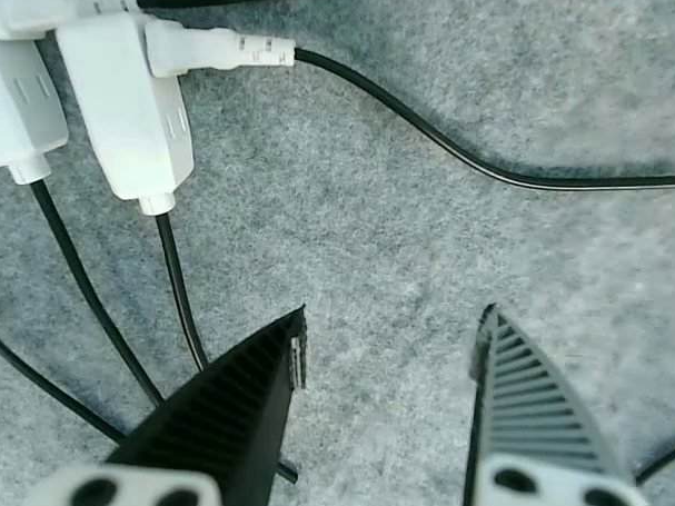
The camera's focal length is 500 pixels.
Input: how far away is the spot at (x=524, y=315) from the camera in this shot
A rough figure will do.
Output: Roughly 0.19 metres.
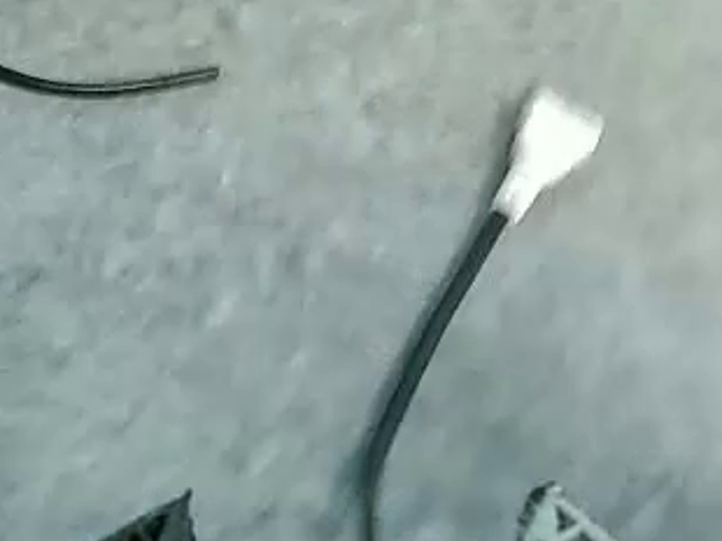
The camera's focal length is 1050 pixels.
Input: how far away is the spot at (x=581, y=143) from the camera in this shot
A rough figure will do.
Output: Roughly 0.34 metres.
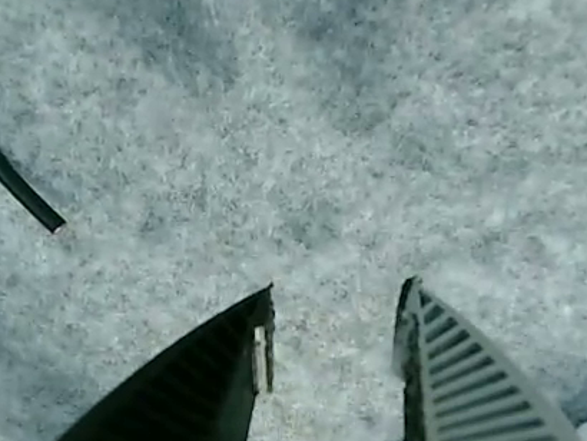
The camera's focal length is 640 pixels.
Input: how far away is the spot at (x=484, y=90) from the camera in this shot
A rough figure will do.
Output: Roughly 0.19 metres.
